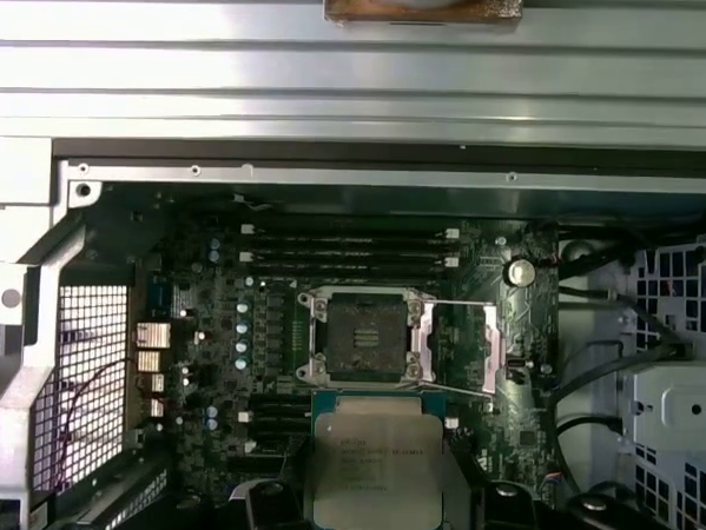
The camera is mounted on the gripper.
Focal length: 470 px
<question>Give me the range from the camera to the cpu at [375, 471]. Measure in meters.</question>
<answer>0.153 m</answer>
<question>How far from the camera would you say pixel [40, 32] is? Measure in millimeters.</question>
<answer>381 mm</answer>
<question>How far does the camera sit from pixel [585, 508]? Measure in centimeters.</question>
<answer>10.4 cm</answer>
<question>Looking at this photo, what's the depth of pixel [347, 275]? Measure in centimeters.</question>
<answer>34.8 cm</answer>
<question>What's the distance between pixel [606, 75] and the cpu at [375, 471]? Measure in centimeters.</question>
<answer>37.2 cm</answer>
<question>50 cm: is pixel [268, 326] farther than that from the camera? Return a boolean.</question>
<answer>false</answer>
